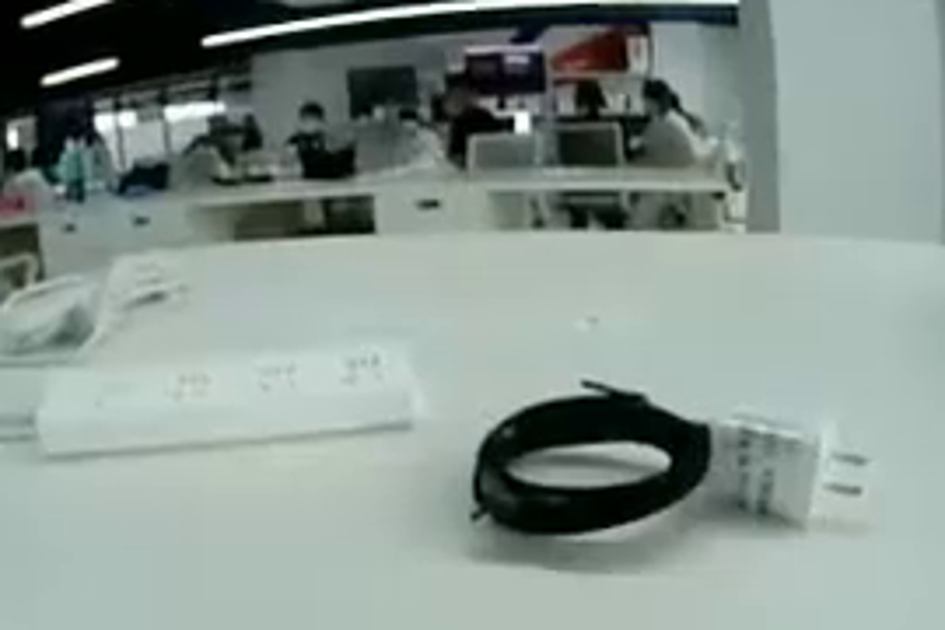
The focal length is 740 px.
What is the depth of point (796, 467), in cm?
23.7
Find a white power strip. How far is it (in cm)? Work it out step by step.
Location: (341, 390)
Edge pixels: (38, 415), (419, 384)
Span in the image = √((419 − 38)² + (415 − 384)²) = 382 px
Real span ≈ 20.5 cm
Distance = focal length × real span / span in the image = 740 × 20.5 / 382 = 39.7 cm
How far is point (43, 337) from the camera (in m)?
0.608
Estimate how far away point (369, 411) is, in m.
0.376
